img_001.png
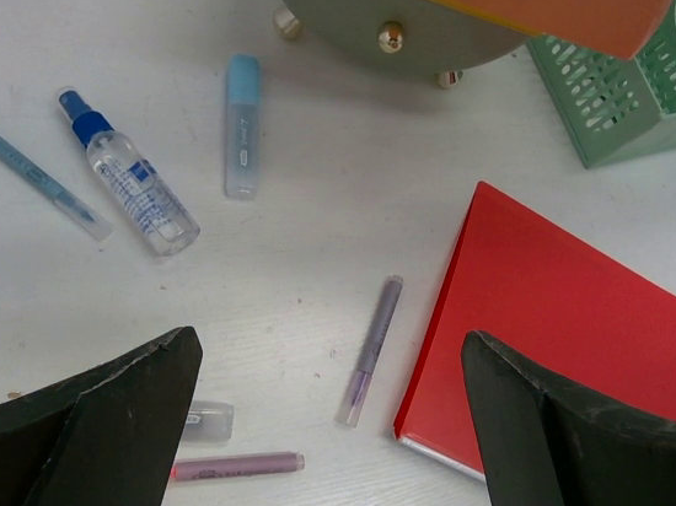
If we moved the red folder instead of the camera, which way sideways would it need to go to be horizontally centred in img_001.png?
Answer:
Left
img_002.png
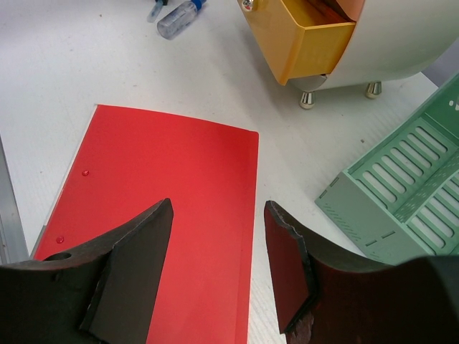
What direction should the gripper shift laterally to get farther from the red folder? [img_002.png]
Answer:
Right
